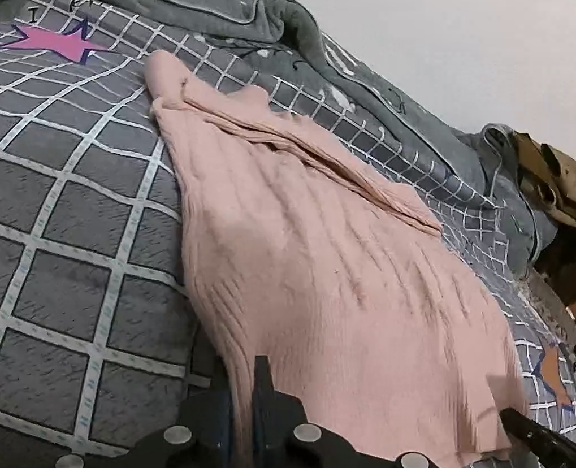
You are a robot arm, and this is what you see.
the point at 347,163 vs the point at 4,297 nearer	the point at 4,297
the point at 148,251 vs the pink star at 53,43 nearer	the point at 148,251
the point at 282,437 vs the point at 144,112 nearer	the point at 282,437
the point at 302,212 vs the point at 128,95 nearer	the point at 302,212
